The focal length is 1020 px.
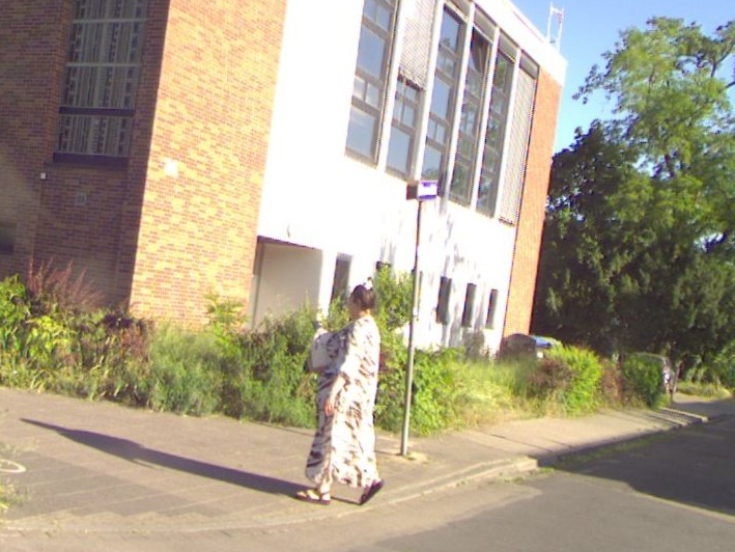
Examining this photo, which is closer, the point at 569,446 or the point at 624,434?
the point at 569,446

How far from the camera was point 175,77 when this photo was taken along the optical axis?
15.8 meters

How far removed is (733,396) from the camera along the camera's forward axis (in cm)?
4739

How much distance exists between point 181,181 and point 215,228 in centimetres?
133

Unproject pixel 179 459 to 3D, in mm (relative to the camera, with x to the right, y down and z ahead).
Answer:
(-1681, 1571, 8955)

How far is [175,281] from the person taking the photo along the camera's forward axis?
1637cm

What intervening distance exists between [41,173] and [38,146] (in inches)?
17.5

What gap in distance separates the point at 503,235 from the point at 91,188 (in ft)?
61.6

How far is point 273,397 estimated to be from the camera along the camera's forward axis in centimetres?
1169

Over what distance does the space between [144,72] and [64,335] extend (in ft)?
17.6

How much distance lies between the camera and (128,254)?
15.5 metres

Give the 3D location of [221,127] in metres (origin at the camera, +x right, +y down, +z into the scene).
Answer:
(-2.49, -2.41, 17.10)

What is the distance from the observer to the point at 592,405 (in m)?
22.1

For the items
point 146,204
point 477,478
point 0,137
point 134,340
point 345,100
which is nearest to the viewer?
point 477,478

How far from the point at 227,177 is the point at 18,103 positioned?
3.74 m

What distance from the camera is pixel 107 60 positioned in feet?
53.1

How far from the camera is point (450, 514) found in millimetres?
8699

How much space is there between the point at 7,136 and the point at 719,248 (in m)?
37.0

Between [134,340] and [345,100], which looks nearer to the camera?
[134,340]

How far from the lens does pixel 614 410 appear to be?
982 inches

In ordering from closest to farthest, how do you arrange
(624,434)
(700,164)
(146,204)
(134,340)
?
1. (134,340)
2. (146,204)
3. (624,434)
4. (700,164)

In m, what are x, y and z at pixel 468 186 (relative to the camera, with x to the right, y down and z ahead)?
(2.69, -2.42, 29.52)

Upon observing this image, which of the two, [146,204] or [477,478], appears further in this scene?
[146,204]
